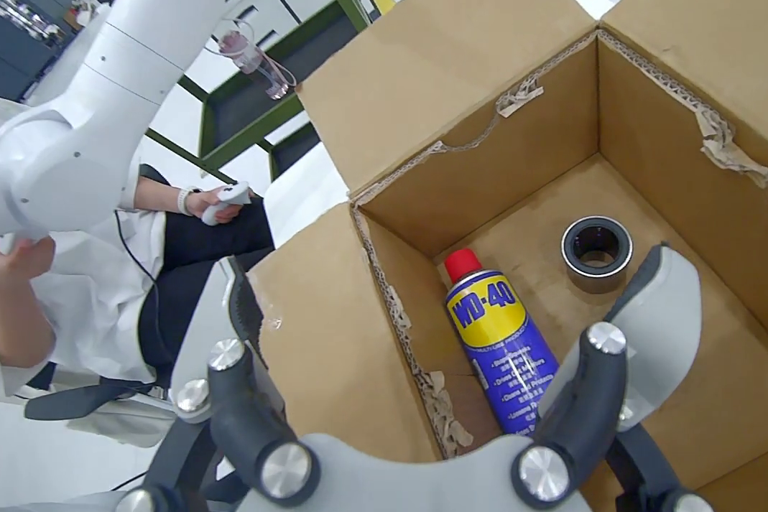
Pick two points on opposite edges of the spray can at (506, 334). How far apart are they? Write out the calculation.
Actual size ≈ 6.4 cm
Opposite edges: (465, 354), (534, 322)
Size in the image = sqrt((534 - 465)^2 + (354 - 322)^2) = 76 px
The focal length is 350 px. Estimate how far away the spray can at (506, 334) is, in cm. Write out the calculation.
Distance from the camera = focal length * actual size / size in the image = 350 * 6.4 / 76 = 29.5 cm
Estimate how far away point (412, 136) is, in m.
0.270
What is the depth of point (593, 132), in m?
0.337
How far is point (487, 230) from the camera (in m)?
0.390
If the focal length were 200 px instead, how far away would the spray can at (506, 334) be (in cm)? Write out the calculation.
Distance from the camera = focal length * actual size / size in the image = 200 * 6.4 / 76 = 16.8 cm
